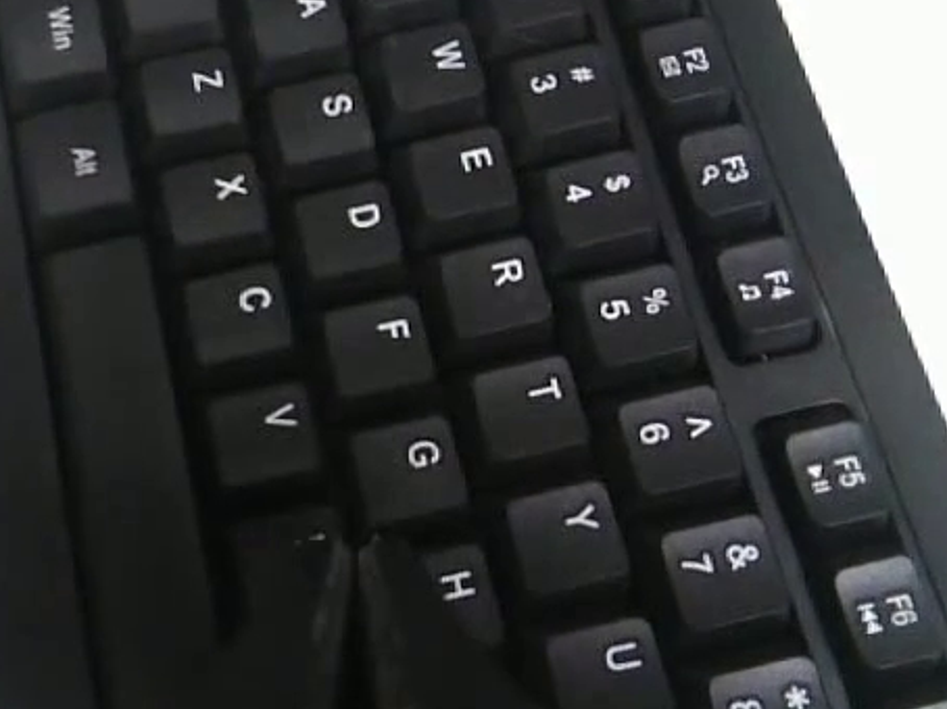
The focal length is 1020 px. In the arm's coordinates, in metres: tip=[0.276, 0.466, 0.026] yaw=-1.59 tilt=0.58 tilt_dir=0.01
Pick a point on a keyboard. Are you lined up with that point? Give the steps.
Keyboard: pixel (451, 234)
Spot straight below the gripper: (351, 662)
Gap right in the image ~ 0.015 m
Gap up in the image ~ 0.062 m
Image right, in the arm's axes = (cos(yaw), sin(yaw)) = (cos(-1.59), sin(-1.59)) = (-0.019, -1.000)
Image up, in the arm's axes = (-sin(yaw), cos(yaw)) = (1.000, -0.019)
Move = gap right * image right + gap up * image up = 0.015 * (-0.019, -1.000) + 0.062 * (1.000, -0.019) = (0.062, -0.016) m
New position = tip + move = (0.276, 0.466) + (0.062, -0.016) = (0.338, 0.450) m
Distance to move = sqrt(0.062**2 + (-0.016)**2) = 0.064 m
Lined up (within 0.02 m)? 0.064 >= 0.02, so no
